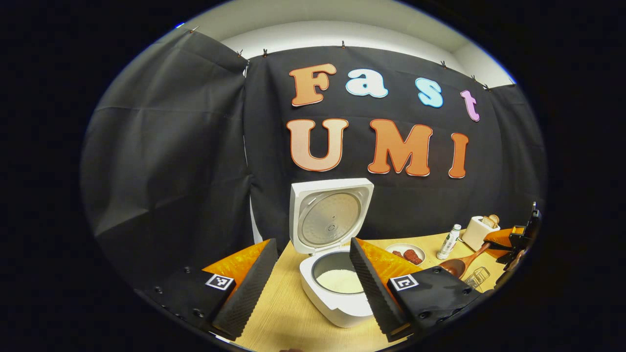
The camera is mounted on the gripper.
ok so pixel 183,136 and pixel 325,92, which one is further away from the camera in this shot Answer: pixel 325,92
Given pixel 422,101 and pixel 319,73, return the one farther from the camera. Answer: pixel 319,73
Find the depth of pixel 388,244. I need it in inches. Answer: 25.0
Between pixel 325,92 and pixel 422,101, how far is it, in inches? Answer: 21.5
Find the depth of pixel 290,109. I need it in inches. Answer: 30.1
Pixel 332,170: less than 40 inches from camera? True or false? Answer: true
